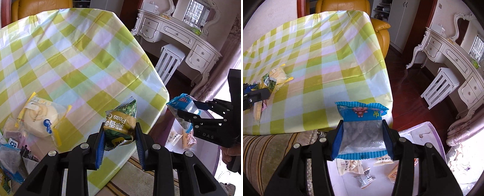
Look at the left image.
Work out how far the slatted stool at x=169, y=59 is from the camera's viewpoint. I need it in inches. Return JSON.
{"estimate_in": 41.7}
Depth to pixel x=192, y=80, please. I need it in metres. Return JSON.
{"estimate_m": 1.527}
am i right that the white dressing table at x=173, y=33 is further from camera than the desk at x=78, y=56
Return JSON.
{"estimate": true}
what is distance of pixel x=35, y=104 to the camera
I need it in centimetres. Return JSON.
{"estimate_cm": 14.9}
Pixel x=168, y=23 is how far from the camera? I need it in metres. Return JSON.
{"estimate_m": 0.965}
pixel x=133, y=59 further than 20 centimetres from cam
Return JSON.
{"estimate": true}
